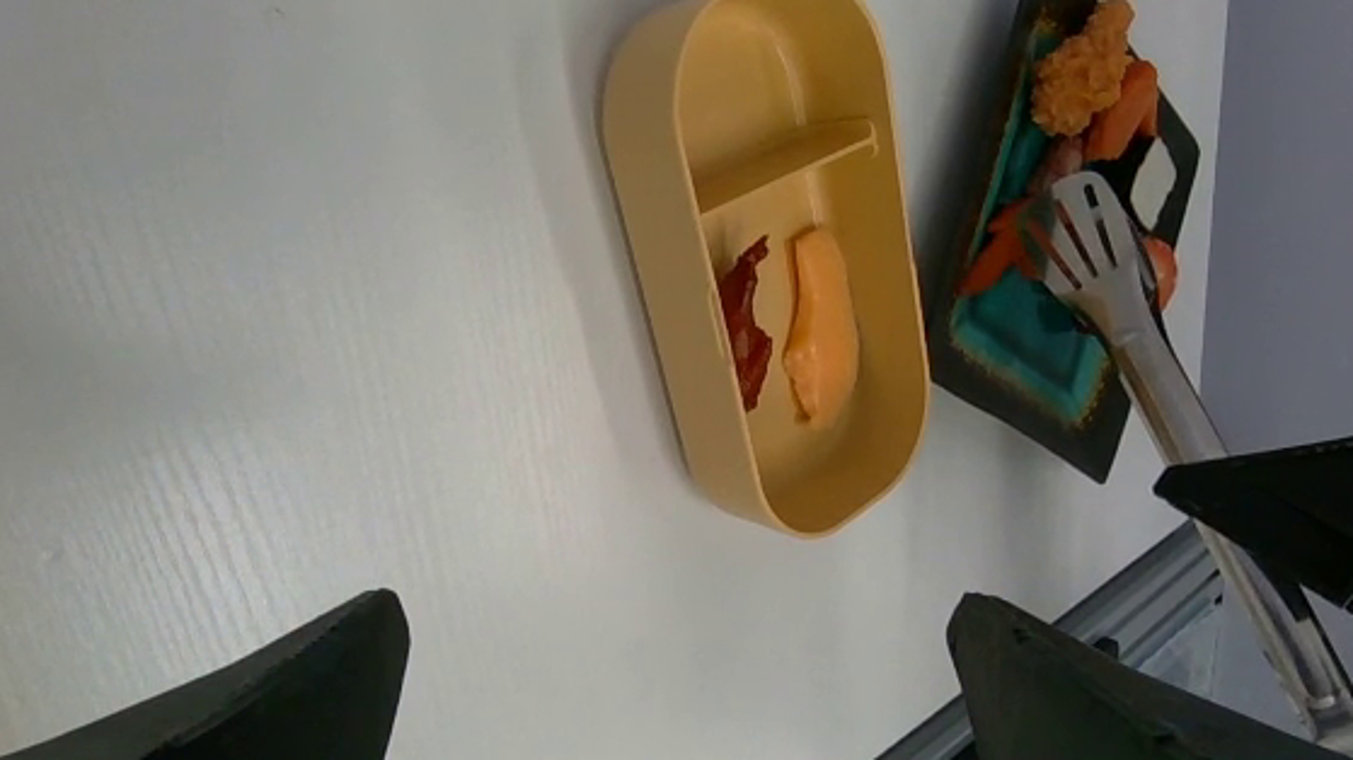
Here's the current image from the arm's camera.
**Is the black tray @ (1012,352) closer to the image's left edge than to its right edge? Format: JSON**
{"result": "no"}

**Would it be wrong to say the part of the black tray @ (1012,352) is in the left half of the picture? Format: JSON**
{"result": "yes"}

